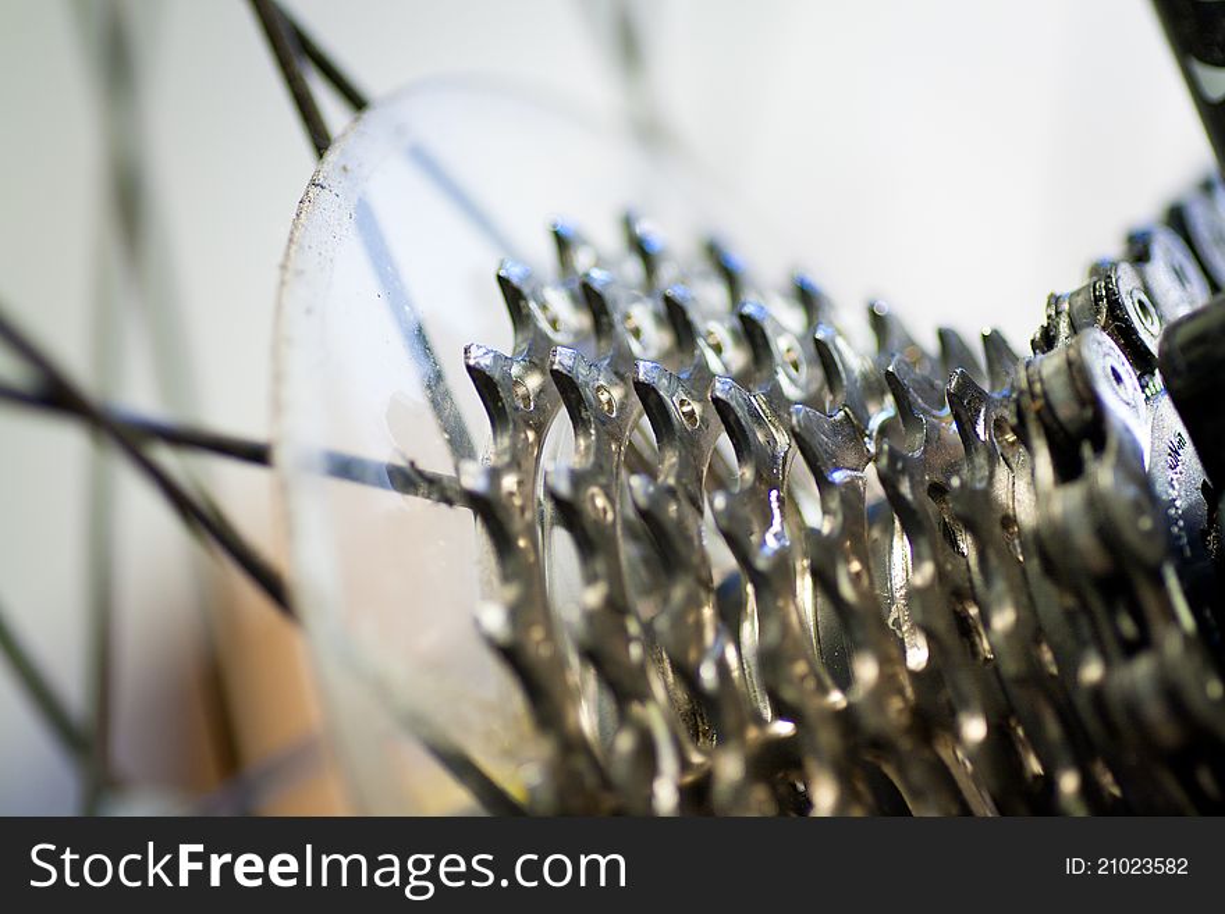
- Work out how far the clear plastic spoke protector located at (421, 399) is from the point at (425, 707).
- 4.1 centimeters
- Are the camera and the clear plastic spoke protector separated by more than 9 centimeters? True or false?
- true
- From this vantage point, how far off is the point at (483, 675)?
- 20.3 centimeters
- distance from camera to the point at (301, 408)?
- 19.3 centimeters
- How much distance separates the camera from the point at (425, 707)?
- 19.0 centimeters
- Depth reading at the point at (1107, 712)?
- 18.7 centimeters
